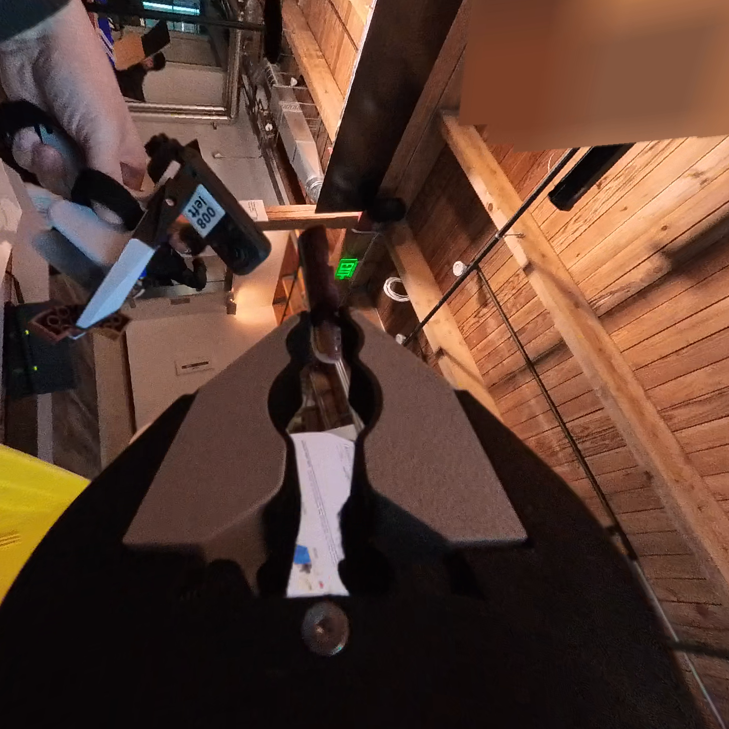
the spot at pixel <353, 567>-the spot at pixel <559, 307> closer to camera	spot at pixel <353, 567>
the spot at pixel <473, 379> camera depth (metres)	3.7
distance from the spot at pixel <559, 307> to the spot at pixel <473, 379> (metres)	1.2
